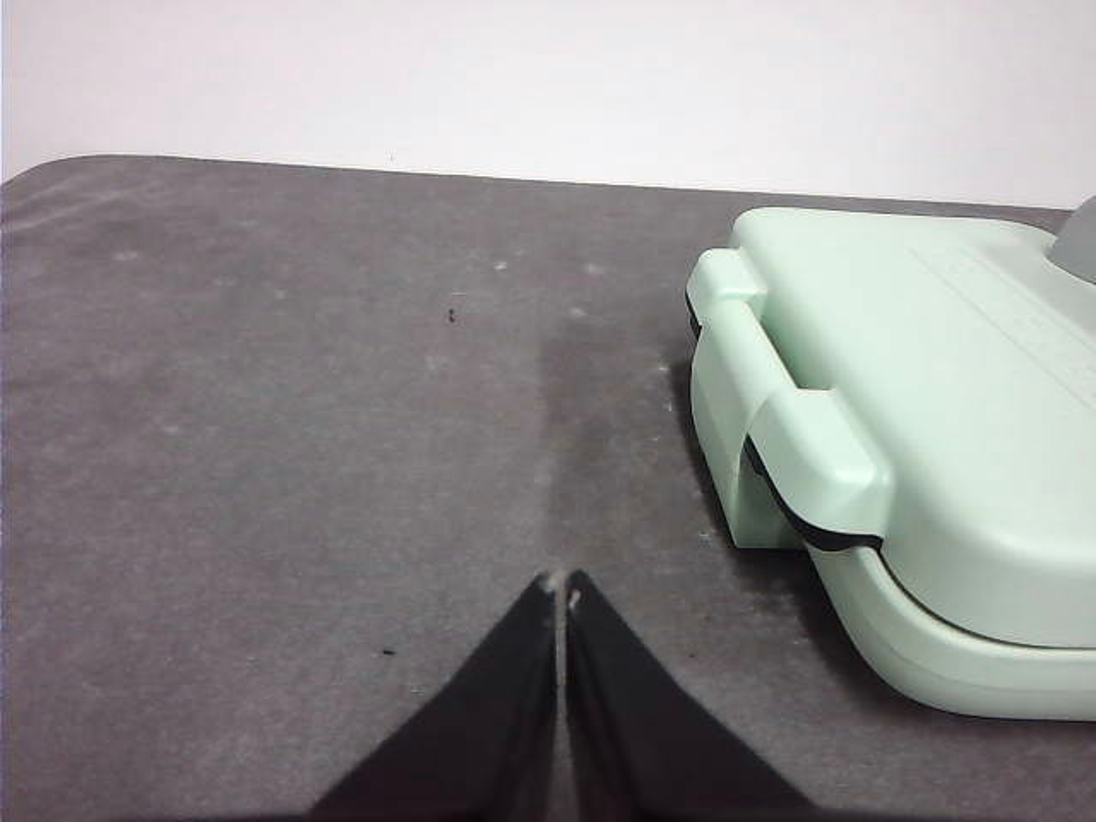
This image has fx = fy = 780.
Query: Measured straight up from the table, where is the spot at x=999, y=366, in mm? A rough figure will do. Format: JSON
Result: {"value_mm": 88}
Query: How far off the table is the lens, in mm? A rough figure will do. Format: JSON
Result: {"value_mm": 207}
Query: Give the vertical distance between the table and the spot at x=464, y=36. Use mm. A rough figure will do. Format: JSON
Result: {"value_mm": 110}
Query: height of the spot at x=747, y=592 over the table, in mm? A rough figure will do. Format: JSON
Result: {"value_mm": 0}
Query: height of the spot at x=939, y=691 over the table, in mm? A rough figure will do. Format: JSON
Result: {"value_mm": 30}
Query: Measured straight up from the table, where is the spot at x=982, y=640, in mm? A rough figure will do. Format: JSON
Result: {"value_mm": 53}
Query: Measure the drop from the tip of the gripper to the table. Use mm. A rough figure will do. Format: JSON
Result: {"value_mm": 115}
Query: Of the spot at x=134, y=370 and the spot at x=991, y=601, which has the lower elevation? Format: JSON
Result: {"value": "spot at x=134, y=370"}
